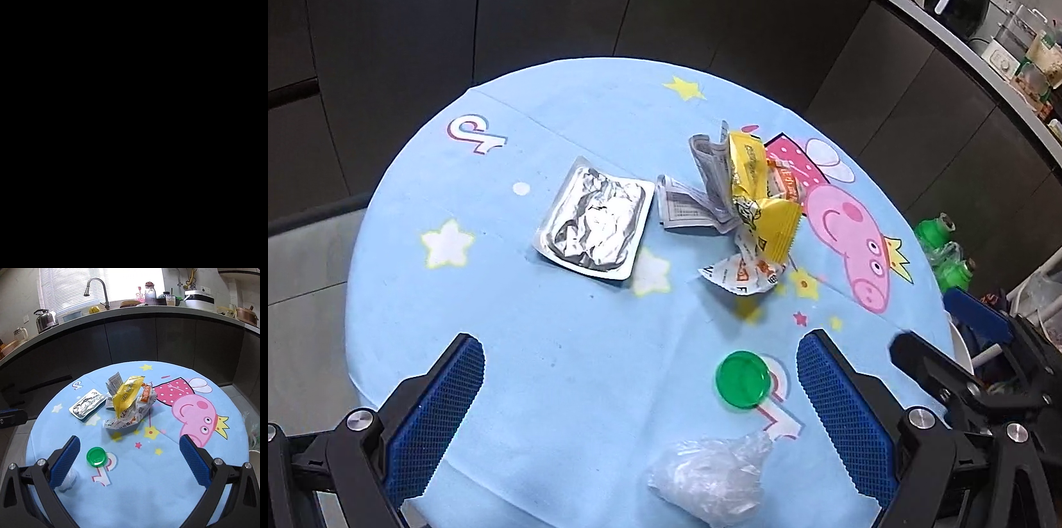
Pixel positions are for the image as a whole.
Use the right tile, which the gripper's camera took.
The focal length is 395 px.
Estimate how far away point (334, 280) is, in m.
0.690
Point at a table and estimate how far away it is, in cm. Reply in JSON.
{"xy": [538, 365], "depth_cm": 20.8}
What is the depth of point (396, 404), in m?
0.072
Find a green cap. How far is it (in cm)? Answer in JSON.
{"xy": [742, 382], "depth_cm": 23.1}
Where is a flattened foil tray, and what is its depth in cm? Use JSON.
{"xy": [596, 220], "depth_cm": 27.2}
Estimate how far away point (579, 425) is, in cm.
19.3
